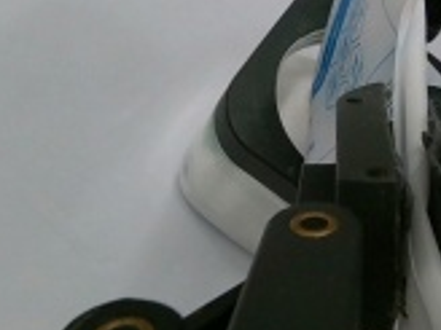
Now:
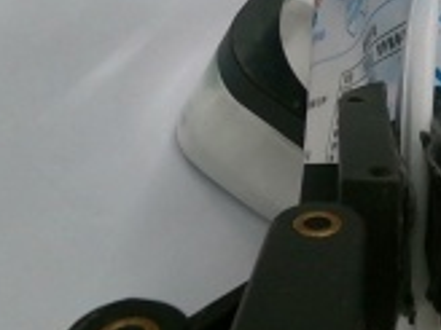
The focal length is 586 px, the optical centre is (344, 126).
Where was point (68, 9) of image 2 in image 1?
[75, 57]
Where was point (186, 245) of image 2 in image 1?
[189, 293]
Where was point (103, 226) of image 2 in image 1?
[107, 276]
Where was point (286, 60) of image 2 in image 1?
[281, 125]
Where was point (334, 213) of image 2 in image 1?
on the gripper
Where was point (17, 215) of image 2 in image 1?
[23, 267]
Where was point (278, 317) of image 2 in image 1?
on the gripper
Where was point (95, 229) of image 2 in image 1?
[99, 279]
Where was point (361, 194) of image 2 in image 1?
on the gripper
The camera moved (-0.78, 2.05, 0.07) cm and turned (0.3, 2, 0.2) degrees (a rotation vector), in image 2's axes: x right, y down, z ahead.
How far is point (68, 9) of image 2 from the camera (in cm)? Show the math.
Match in image 1: (75, 57)
Lens distortion: small
Without the rotation = (75, 57) rotated by (-0.3, -2, -0.2) degrees = (50, 60)
Shift in y = 60 - 9 = 51 px
Pixels from centre = 60 - 126 = -66 px
Depth = (focal length · move down - pixels from centre · move ahead) / shift = (586 · 2.05 - (-66) · 0.07) / 51 = (1201.3 - (-4.62)) / 51 = 1205.92 / 51 = 23.6 cm
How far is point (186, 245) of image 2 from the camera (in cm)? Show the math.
Match in image 1: (189, 293)
Lens distortion: small
Without the rotation = (189, 293) rotated by (-0.3, -2, -0.2) degrees = (167, 299)
Shift in y = 299 - 245 = 54 px
Pixels from centre = 299 - 126 = 173 px
Depth = (focal length · move down - pixels from centre · move ahead) / shift = (586 · 2.05 - 173 · 0.07) / 54 = (1201.3 - 12.11) / 54 = 1189.19 / 54 = 22.0 cm
